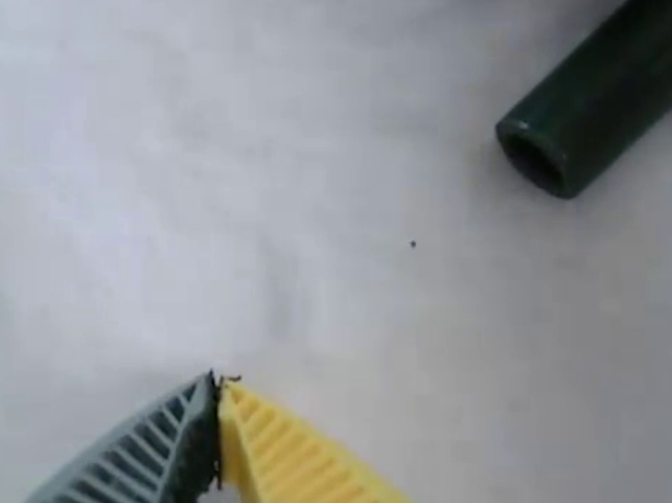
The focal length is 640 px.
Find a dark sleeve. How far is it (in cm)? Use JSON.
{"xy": [606, 87], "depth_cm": 12.9}
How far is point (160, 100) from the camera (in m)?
0.151
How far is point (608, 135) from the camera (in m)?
0.130
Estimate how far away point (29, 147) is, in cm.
15.4
